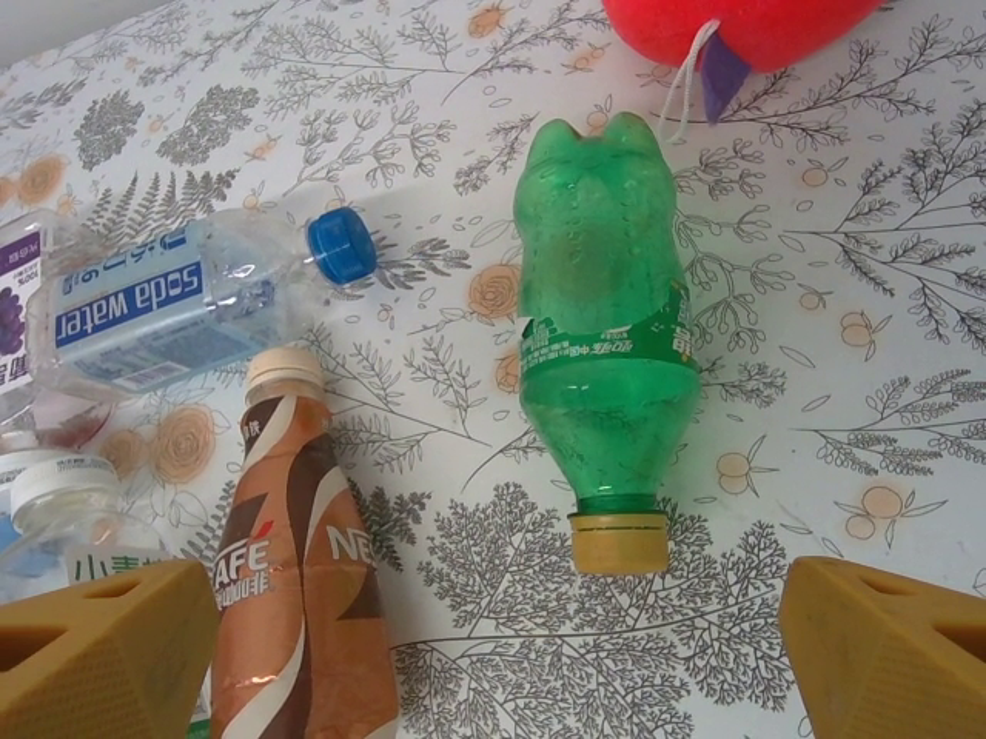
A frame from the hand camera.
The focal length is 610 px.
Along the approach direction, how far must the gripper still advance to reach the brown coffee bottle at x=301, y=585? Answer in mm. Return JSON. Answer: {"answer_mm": 78}
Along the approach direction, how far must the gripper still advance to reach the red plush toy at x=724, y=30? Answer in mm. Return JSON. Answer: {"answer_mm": 178}
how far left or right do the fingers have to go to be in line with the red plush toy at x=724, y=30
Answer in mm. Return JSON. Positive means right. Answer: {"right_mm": 82}
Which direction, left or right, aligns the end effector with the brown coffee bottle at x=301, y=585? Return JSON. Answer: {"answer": "left"}
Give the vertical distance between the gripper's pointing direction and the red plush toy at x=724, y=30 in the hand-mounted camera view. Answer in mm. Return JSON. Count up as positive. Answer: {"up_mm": 85}
